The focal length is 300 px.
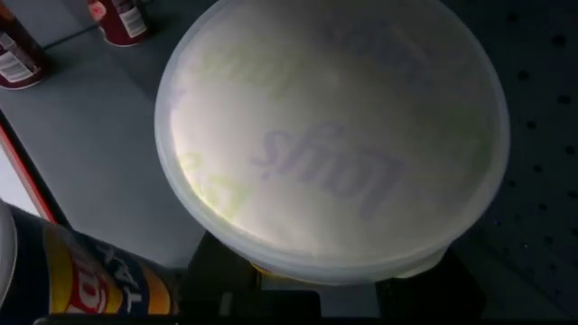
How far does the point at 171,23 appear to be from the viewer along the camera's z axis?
17.16 inches

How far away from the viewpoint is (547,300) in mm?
269

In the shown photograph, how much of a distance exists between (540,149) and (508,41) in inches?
3.09

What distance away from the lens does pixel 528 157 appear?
0.21m

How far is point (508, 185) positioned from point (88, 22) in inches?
22.01

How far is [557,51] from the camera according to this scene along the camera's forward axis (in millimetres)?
163

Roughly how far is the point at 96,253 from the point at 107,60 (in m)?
0.35

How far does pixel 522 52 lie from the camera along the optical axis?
0.18 meters

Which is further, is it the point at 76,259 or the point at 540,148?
the point at 540,148

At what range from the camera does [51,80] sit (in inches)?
14.66

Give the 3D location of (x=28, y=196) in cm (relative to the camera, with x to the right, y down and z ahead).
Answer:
(-26.4, 3.2, 29.9)

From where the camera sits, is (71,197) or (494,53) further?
(71,197)

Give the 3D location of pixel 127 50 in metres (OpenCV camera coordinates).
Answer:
(-0.223, -0.160, 0.407)

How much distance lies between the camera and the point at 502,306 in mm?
264

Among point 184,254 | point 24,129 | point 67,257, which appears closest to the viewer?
point 67,257

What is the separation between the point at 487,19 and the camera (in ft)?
0.59

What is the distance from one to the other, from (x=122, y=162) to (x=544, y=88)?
1.202 feet

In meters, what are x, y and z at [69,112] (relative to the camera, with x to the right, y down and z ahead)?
(-0.262, -0.063, 0.350)

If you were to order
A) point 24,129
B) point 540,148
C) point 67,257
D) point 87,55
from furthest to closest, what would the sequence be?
point 87,55
point 24,129
point 540,148
point 67,257

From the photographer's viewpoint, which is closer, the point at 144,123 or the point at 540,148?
the point at 540,148

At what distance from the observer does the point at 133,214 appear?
292 mm

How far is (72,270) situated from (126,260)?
4.5cm

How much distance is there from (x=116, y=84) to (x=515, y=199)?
446 mm
